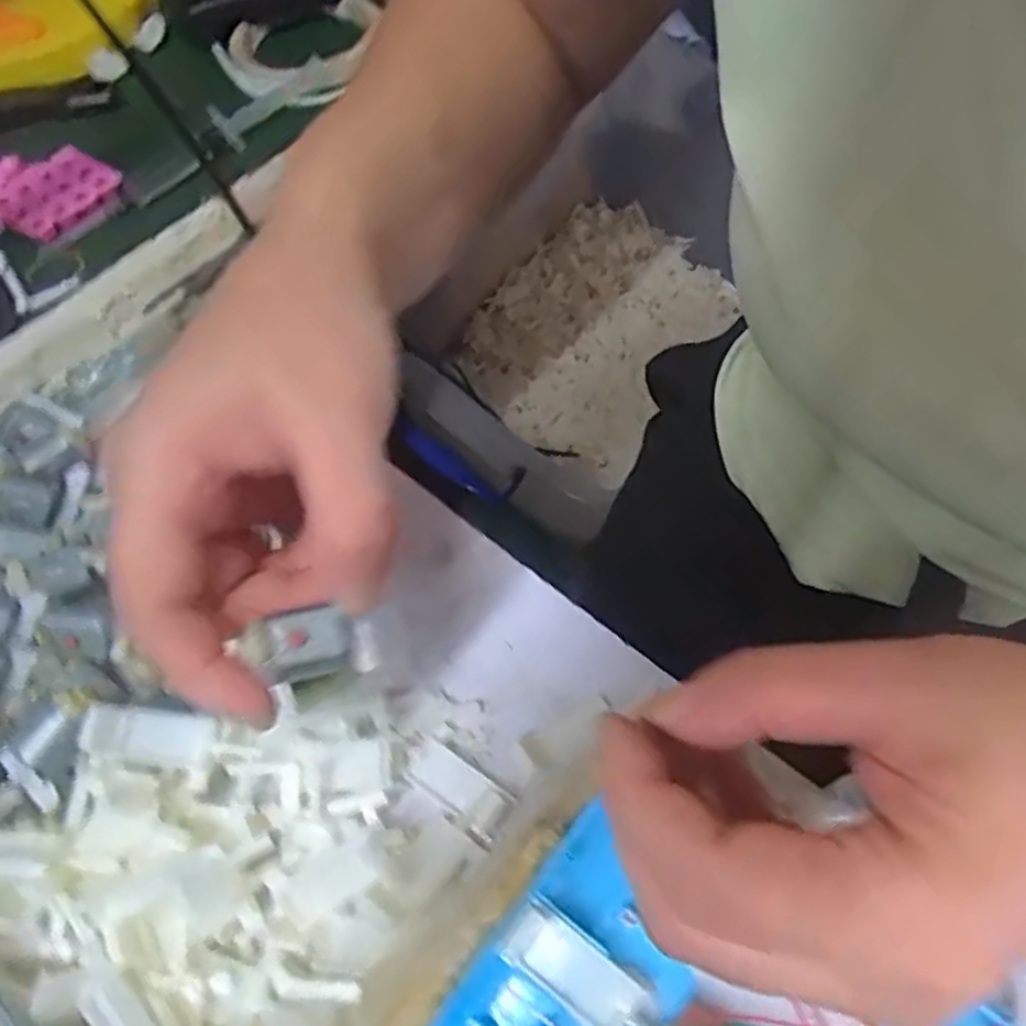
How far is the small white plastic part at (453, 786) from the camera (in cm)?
28.8
